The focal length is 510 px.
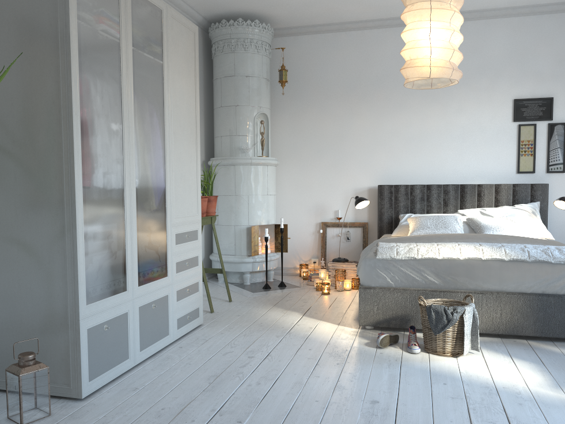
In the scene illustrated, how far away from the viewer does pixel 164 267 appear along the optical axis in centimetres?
354

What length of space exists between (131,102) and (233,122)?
2.54 metres

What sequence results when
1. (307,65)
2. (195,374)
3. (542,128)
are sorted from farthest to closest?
(307,65) > (542,128) > (195,374)

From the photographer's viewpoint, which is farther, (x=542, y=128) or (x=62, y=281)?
(x=542, y=128)

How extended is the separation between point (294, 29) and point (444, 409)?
4582mm

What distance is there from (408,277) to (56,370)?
2.25 m

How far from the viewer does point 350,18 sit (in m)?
5.49

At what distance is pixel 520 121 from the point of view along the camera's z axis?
5.29m

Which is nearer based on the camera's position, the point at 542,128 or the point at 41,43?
the point at 41,43

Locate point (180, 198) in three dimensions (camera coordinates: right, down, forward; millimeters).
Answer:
(-687, -91, 3441)

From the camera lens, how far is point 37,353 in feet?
7.48

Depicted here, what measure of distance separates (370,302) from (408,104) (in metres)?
2.79

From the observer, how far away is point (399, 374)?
275 centimetres

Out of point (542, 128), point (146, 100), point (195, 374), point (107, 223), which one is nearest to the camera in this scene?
point (195, 374)

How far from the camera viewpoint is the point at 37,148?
7.93 feet

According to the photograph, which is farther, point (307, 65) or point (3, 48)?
point (307, 65)

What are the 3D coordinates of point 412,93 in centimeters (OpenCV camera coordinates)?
(141, -128, 557)

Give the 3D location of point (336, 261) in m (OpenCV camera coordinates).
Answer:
(0.57, 0.53, 5.45)

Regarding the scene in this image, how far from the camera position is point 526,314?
131 inches

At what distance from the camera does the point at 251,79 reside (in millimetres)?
5335

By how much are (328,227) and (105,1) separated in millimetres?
3219

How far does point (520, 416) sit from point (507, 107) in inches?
153

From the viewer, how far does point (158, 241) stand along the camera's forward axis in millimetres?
3529
